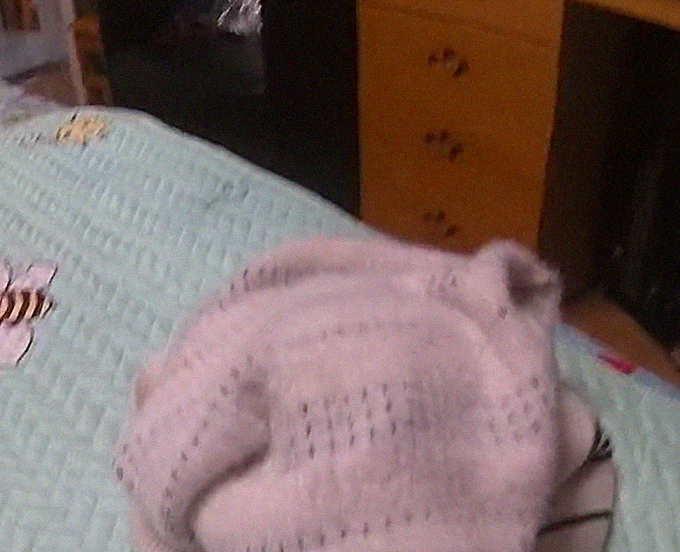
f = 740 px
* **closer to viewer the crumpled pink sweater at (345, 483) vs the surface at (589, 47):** The crumpled pink sweater at (345, 483)
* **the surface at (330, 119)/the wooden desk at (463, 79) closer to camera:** The wooden desk at (463, 79)
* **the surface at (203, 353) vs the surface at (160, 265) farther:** The surface at (160, 265)
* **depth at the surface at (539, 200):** 1116 mm
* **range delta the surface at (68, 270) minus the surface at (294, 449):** 324 mm
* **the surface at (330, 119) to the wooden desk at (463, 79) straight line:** 304 mm
